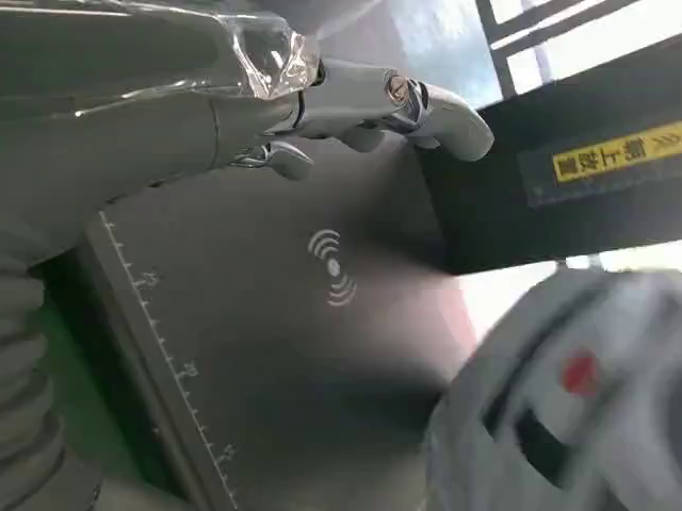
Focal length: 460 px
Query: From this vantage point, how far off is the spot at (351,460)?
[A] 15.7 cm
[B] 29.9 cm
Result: B
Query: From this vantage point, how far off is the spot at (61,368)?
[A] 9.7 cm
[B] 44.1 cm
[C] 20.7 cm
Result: C
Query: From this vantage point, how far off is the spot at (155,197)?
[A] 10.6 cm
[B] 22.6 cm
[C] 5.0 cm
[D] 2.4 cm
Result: B
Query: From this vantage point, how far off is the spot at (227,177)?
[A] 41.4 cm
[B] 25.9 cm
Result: B
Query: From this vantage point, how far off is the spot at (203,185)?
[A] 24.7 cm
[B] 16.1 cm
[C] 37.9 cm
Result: A
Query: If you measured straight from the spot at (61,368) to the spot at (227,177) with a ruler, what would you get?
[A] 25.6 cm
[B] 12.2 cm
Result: B
